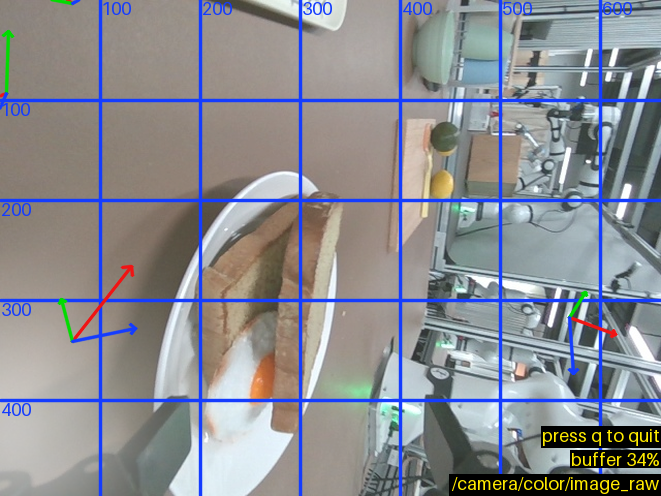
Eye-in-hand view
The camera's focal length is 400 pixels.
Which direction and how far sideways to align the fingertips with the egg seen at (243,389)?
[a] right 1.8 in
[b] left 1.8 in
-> b
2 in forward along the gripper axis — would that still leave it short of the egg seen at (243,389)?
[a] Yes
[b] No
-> a
